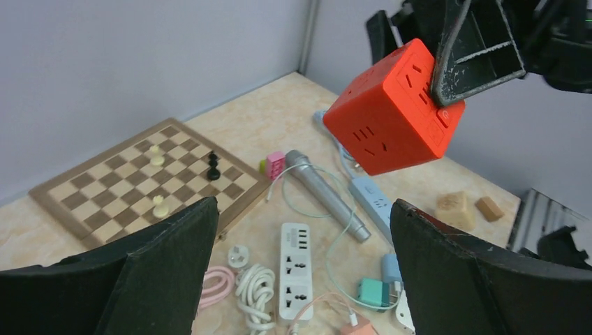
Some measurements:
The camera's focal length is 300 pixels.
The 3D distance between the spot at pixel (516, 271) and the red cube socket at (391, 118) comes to 125 millimeters.
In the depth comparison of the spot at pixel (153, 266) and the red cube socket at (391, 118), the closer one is the spot at pixel (153, 266).
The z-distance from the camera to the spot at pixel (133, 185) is 529 millimeters.
